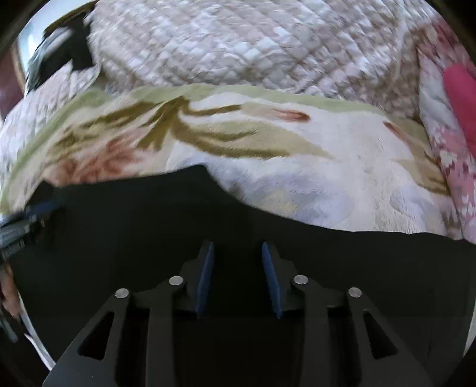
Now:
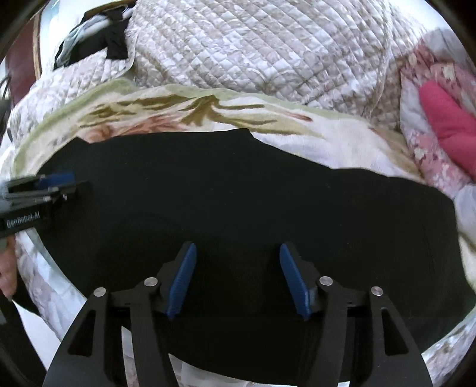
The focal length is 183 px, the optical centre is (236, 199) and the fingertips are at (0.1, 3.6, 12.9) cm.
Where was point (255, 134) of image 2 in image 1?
[223, 159]
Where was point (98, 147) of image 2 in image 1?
[62, 191]
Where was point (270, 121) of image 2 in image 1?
[246, 134]
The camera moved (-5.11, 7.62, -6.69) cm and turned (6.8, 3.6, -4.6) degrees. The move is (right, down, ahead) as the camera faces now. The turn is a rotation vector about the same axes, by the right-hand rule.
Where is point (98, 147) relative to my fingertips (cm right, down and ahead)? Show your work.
In image 1: (62, 191)
Lens distortion: too large to triangulate
Estimated depth ~ 21.7 cm
Right of the camera ~ -21.8 cm
Down from the camera ~ -8.2 cm
From the fingertips = (right, down, depth) - fingertips = (-21.8, -8.2, 21.7) - (0.1, 3.6, 12.9) = (-21.9, -11.8, 8.8) cm
Would the fingertips close on that exact spot? no
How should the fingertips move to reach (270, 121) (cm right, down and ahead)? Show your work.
In image 1: (246, 134)
Lens distortion: too large to triangulate
Estimated depth ~ 27.3 cm
Right of the camera ~ 5.4 cm
Down from the camera ~ -12.5 cm
From the fingertips = (right, down, depth) - fingertips = (5.4, -12.5, 27.3) - (0.1, 3.6, 12.9) = (5.3, -16.1, 14.4) cm
Would the fingertips close on that exact spot? no
